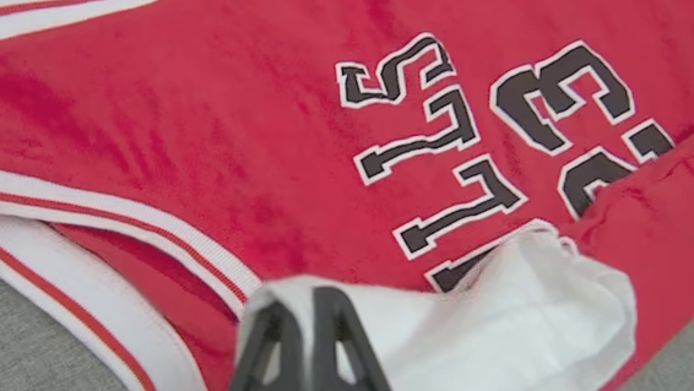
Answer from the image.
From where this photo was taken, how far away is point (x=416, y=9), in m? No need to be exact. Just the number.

0.28

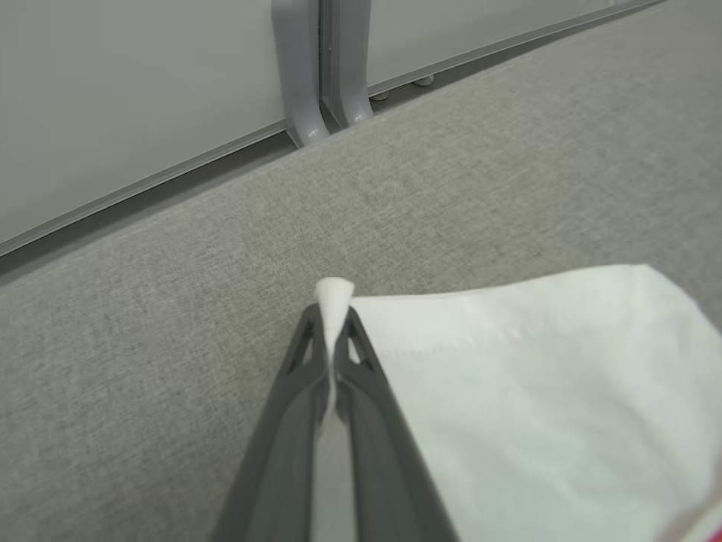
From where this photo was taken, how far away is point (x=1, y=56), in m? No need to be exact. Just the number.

0.26

